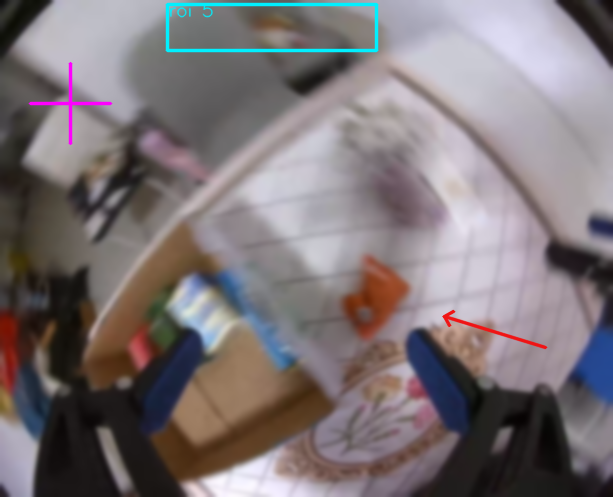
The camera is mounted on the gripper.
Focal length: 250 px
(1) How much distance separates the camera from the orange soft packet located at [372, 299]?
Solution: About 30 centimetres.
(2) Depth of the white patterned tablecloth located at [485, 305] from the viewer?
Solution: About 28 centimetres.
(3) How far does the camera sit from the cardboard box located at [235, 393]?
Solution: About 32 centimetres.
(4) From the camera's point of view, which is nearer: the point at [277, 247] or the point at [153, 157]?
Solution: The point at [277, 247].
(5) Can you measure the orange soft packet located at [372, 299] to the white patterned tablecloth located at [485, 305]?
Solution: About 17 centimetres.
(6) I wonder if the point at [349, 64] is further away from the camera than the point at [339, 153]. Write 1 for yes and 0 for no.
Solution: 1
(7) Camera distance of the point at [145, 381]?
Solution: About 6 centimetres.
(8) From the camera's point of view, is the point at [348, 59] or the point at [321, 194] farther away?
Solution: The point at [348, 59].
